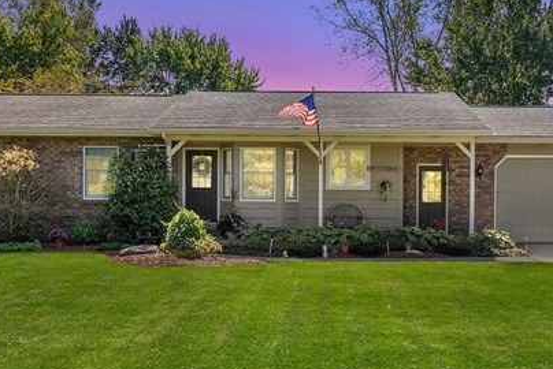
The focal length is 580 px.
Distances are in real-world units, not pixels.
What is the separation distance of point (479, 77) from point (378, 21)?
7.28 m

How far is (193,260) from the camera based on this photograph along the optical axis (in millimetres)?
11542

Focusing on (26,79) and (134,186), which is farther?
(26,79)

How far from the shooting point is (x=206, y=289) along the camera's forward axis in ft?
28.4

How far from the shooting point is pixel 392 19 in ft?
106

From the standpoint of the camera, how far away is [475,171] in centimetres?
1515

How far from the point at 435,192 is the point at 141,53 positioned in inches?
1174

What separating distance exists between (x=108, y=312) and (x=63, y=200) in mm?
8809

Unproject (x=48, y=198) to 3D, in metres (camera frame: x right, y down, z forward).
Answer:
(-5.79, 0.38, 15.26)

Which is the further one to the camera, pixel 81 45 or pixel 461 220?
pixel 81 45

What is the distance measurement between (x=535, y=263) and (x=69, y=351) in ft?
29.6

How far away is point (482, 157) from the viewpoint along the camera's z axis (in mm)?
15423

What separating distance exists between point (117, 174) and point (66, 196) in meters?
1.76

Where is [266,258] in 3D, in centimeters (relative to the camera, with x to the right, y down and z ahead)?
(-19, 156, 1201)

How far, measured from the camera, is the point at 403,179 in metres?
15.1

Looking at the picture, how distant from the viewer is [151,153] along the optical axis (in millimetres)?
14847

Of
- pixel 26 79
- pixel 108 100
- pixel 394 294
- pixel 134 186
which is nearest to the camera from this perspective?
pixel 394 294

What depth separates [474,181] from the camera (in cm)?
1422

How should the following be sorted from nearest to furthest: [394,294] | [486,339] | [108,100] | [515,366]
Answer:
[515,366] → [486,339] → [394,294] → [108,100]

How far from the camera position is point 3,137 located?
1537 centimetres

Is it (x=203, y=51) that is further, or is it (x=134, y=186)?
(x=203, y=51)

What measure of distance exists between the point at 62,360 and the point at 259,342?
1.82 m

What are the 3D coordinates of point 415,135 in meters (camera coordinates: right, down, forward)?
(3.38, -1.17, 13.77)
